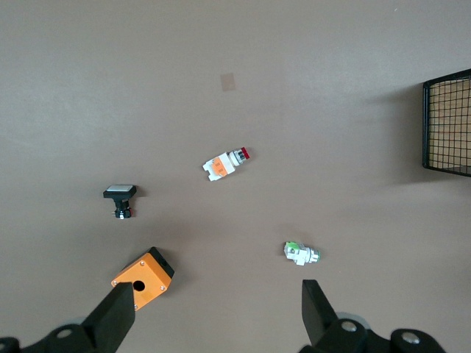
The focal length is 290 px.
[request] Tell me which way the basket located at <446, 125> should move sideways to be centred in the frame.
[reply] left
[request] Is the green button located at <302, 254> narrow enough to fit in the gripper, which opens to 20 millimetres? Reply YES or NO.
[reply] NO
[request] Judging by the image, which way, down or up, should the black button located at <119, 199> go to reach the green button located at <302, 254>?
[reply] down
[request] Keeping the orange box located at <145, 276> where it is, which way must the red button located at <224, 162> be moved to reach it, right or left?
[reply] left
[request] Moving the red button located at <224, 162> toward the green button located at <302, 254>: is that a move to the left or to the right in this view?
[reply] right
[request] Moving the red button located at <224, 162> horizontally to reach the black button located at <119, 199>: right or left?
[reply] left
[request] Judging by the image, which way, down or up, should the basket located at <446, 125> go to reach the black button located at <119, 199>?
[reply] down
